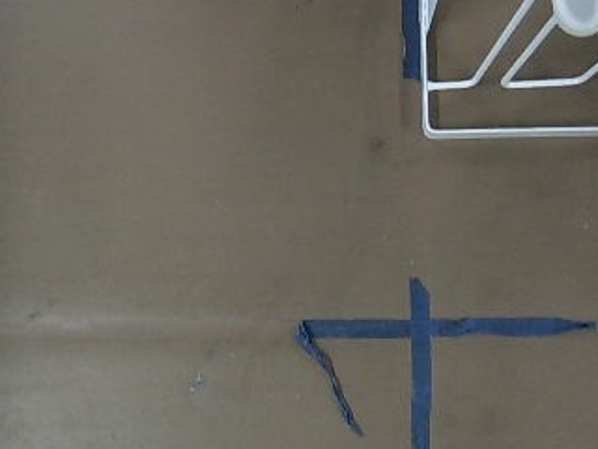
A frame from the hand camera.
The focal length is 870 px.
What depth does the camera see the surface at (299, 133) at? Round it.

47 centimeters.

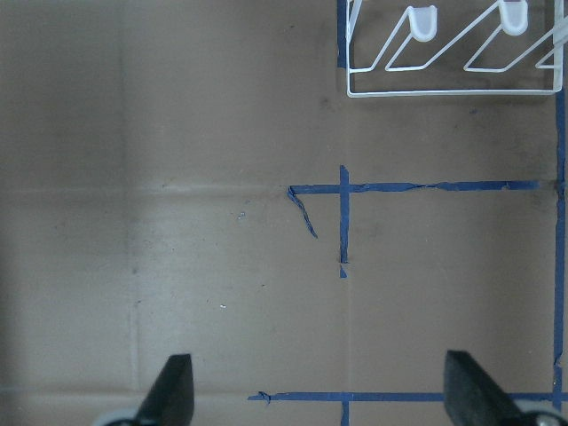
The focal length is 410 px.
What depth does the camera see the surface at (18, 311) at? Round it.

49 centimeters.

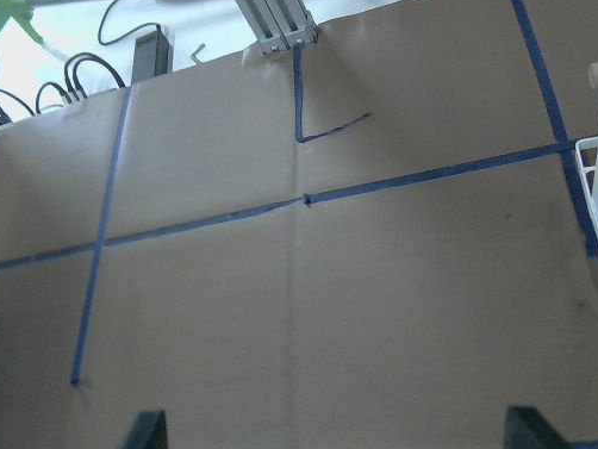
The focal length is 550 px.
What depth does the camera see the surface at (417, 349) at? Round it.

44 centimeters.

